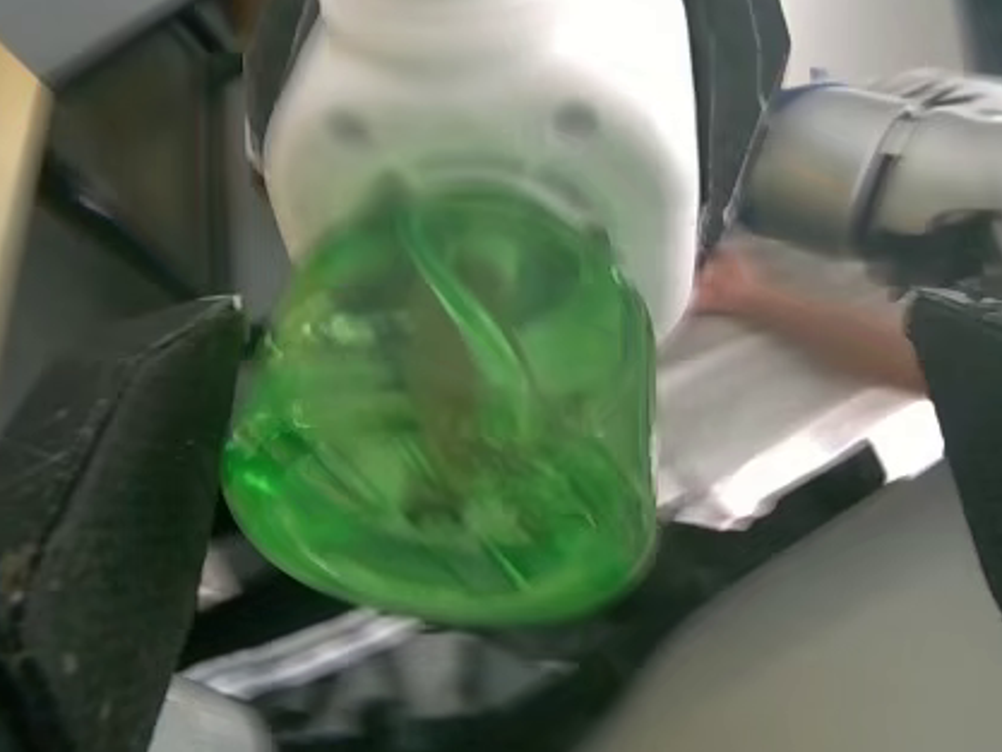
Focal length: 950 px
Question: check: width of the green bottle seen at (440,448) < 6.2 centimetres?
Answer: yes

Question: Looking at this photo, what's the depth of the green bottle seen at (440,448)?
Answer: 8.6 centimetres

